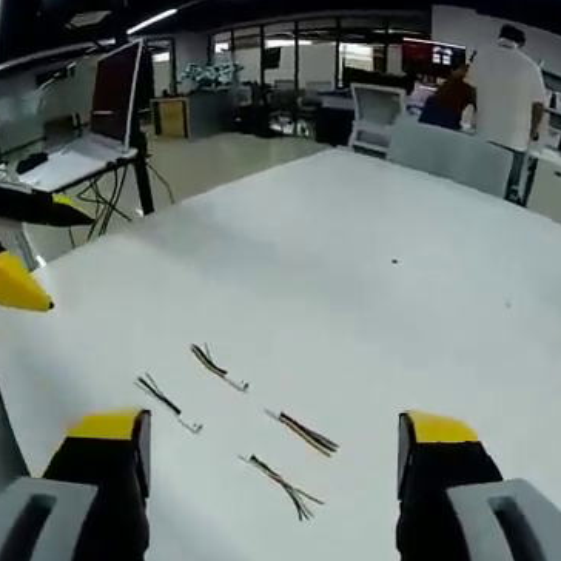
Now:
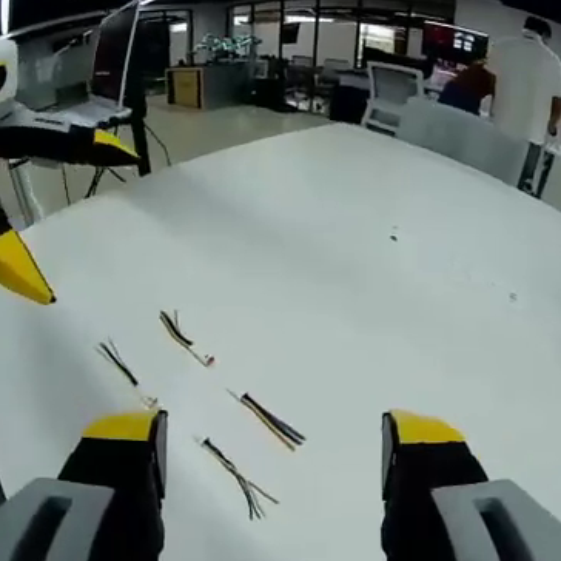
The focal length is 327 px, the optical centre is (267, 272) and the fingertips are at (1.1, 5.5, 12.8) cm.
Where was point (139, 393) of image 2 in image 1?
[183, 421]
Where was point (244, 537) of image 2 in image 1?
[293, 537]
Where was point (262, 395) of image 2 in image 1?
[295, 411]
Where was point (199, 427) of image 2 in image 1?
[244, 446]
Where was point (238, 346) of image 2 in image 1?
[268, 370]
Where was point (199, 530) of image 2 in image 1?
[251, 536]
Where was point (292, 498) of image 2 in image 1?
[334, 500]
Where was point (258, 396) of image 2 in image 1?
[292, 413]
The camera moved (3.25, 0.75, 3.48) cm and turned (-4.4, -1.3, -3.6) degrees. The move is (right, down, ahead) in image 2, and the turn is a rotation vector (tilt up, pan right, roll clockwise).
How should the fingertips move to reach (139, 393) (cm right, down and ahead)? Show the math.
Same point in image 1: (183, 421)
Lens distortion: too large to triangulate
Depth by eye ~ 27.5 cm
Right of the camera ~ -12.0 cm
Down from the camera ~ 11.4 cm
From the fingertips = (right, down, depth) - fingertips = (-12.0, 11.4, 27.5) - (1.1, 5.5, 12.8) = (-13.1, 5.9, 14.7) cm
Between the fingers? no
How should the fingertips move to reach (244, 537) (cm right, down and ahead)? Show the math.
Same point in image 1: (293, 537)
Lens distortion: too large to triangulate
Depth by eye ~ 18.1 cm
Right of the camera ~ -1.7 cm
Down from the camera ~ 19.4 cm
From the fingertips = (right, down, depth) - fingertips = (-1.7, 19.4, 18.1) - (1.1, 5.5, 12.8) = (-2.8, 13.9, 5.3) cm
Between the fingers? no
